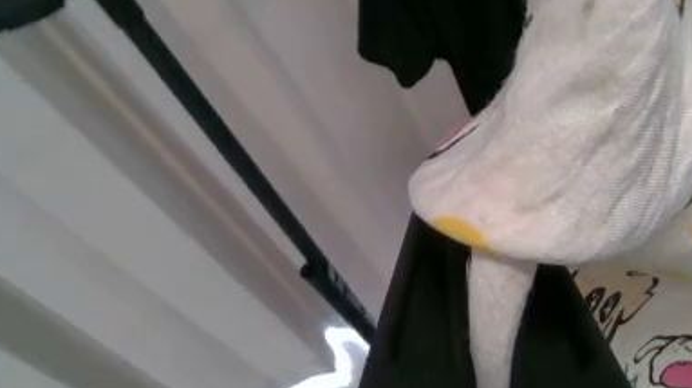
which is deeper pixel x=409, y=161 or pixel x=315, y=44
pixel x=409, y=161

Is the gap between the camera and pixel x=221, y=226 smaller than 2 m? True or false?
true

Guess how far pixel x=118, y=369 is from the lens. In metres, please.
around 1.196 m

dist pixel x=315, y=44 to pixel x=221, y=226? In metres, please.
around 0.389 m

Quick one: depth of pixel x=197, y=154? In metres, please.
around 1.044 m

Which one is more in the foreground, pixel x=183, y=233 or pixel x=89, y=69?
pixel x=89, y=69

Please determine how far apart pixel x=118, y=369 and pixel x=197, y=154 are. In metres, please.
around 0.482 m

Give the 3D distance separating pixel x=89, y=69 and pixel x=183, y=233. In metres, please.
around 0.325 m

